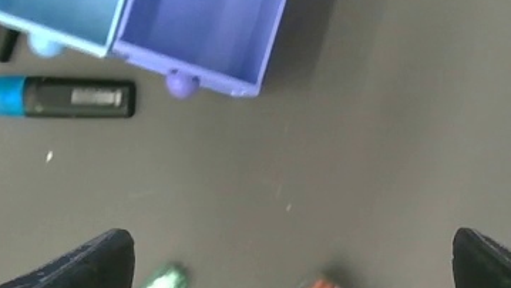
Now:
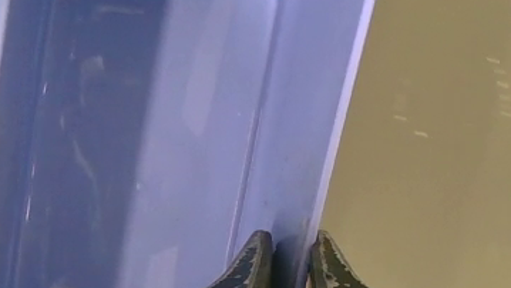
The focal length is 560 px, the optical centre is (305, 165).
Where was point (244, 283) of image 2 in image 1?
on the gripper
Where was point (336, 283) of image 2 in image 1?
on the gripper
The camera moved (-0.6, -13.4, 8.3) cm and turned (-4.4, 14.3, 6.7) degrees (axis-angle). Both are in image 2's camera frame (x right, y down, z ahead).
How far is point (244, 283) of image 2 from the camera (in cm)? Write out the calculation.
In image 1: it moves with the camera, so can't triangulate
Depth: about 10.3 cm
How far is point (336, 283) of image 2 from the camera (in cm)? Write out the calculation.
In image 1: it moves with the camera, so can't triangulate
Depth: about 10.4 cm
